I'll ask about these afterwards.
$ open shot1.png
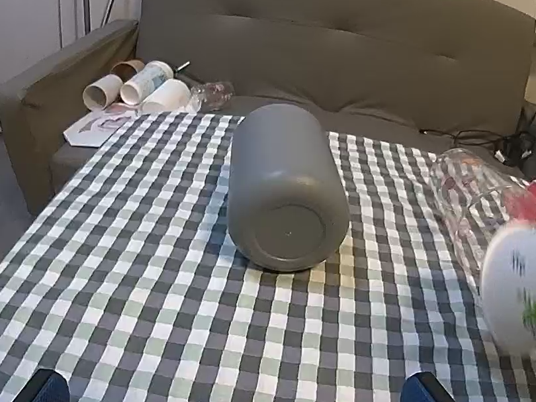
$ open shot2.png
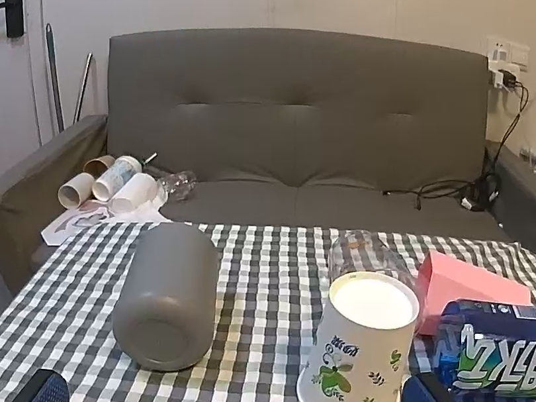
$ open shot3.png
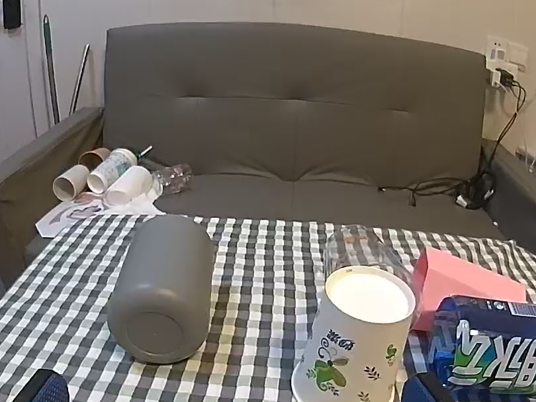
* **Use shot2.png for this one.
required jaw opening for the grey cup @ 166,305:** 6.4 cm
